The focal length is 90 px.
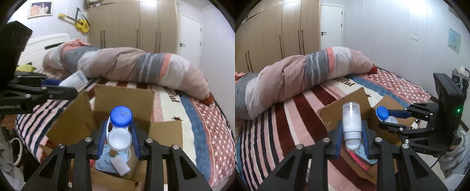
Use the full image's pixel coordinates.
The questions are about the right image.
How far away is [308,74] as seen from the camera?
0.463 metres

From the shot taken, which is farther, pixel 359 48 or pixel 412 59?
pixel 359 48

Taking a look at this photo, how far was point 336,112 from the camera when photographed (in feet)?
0.709

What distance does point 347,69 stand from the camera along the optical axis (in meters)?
0.613

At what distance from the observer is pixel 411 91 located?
0.550 metres

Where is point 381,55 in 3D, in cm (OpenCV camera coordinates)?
(70.6, -108.3, 192.3)

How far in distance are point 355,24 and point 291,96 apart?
2613 mm

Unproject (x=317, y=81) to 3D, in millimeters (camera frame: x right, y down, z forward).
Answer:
(-216, -112, 524)

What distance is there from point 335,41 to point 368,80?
256.2 cm

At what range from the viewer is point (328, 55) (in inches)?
19.63

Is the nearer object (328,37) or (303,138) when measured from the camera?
(303,138)

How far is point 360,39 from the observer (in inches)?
83.03

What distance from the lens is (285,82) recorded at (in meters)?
0.399

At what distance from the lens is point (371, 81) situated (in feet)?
2.068

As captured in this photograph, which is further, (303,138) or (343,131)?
(303,138)

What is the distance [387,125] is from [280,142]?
41.2 cm

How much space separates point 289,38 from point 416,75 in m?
2.716
